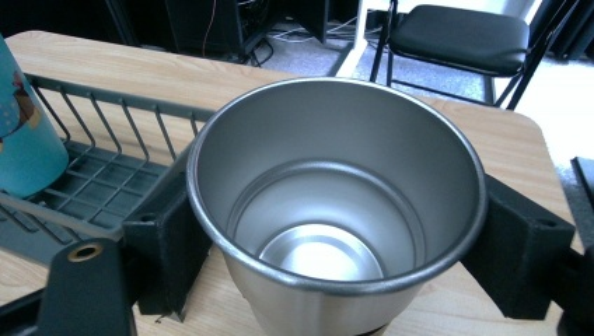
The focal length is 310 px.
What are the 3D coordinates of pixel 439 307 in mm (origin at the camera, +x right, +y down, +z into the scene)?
(95, 93, 201)

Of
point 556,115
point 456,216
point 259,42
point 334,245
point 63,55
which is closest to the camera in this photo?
point 456,216

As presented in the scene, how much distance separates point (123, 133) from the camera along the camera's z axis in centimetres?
33.1

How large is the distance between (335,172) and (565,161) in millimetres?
1433

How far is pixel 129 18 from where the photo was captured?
1.39 m

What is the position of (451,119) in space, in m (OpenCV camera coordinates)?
(0.175, -0.054, 0.343)

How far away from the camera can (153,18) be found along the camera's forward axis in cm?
139.7

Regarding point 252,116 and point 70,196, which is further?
point 70,196

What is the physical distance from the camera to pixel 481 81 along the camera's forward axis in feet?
5.07

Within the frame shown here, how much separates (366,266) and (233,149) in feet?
0.26

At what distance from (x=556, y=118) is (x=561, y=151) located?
24.2 cm

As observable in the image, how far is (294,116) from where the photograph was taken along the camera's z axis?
0.11m

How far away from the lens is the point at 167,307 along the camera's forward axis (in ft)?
0.23

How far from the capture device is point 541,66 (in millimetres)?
1648

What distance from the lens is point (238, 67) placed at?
1.419ft

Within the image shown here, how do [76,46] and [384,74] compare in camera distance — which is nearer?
[76,46]

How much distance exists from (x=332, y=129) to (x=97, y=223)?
0.581ft
